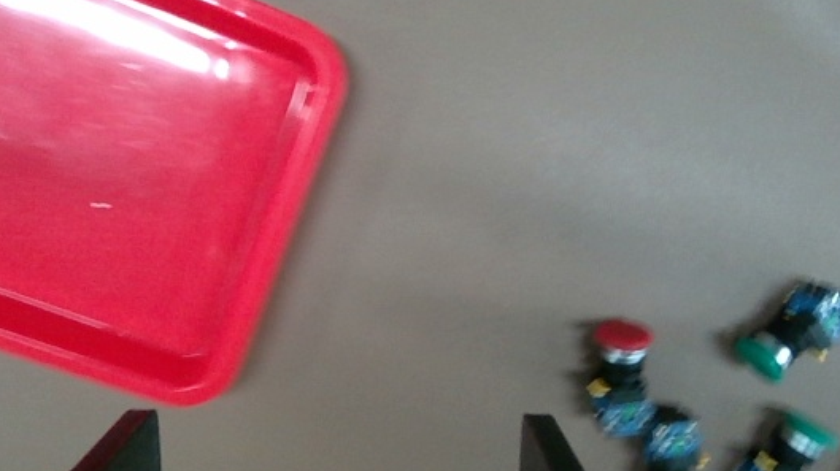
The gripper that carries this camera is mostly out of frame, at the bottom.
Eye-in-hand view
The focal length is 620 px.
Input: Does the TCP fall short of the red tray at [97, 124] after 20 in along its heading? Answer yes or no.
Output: No.
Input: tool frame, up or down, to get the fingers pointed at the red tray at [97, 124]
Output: Up.
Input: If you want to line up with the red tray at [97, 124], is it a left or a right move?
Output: left
